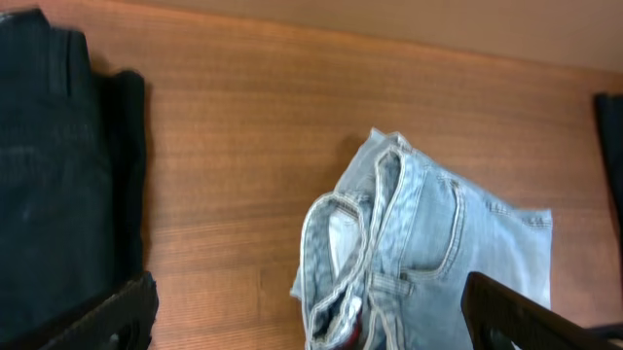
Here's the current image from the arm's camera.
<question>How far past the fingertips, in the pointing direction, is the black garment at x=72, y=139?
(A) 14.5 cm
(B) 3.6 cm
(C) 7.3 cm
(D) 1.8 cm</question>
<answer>(A)</answer>
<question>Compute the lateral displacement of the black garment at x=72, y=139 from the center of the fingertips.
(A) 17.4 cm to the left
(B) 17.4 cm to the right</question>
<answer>(A)</answer>
